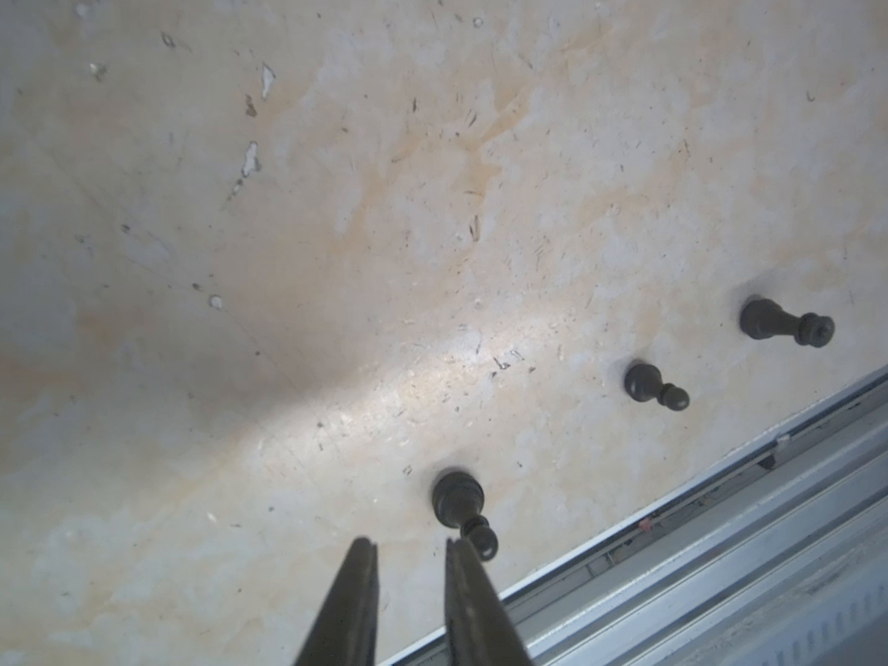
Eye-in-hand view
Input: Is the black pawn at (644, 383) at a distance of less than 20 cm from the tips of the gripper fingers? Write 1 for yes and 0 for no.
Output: 1
